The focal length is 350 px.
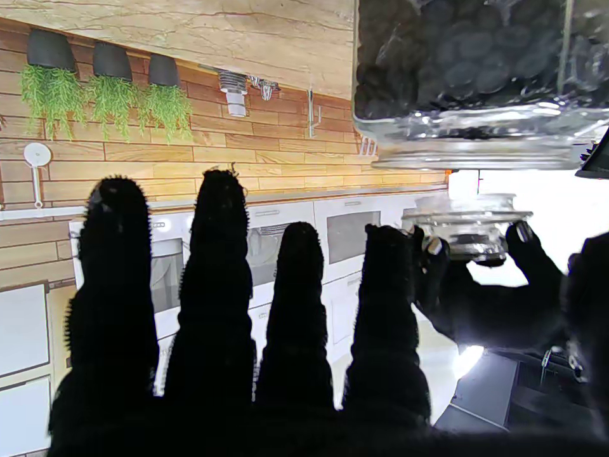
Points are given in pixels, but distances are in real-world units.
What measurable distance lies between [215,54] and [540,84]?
397 millimetres

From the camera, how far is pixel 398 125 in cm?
16.8

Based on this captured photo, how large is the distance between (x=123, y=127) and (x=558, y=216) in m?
3.64

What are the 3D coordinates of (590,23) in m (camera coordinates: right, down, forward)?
(0.108, -0.078, 0.141)

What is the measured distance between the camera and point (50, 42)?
42.8cm

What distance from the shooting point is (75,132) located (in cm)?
45.7

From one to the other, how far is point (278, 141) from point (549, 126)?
62.9 cm

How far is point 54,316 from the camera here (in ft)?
1.46

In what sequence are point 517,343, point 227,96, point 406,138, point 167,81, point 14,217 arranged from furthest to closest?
point 227,96, point 167,81, point 14,217, point 517,343, point 406,138

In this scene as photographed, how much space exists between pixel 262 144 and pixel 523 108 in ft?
1.99

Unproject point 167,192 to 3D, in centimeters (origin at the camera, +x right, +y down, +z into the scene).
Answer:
(-23.2, -6.2, 56.1)

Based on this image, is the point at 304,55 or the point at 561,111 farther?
the point at 304,55

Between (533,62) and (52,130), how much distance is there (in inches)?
20.79

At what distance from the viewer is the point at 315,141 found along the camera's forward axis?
0.82 m

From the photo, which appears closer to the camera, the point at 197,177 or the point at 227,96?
the point at 197,177

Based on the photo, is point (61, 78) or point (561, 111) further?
point (61, 78)

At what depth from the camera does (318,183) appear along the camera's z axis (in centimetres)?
84.2

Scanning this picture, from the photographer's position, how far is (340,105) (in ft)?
2.86

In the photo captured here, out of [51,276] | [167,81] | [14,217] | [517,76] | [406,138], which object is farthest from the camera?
[167,81]

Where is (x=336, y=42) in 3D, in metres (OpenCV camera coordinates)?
(0.035, -0.214, 0.403)

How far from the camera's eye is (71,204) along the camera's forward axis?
0.46 metres

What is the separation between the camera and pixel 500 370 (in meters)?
4.01

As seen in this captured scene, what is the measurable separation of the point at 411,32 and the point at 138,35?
333 millimetres
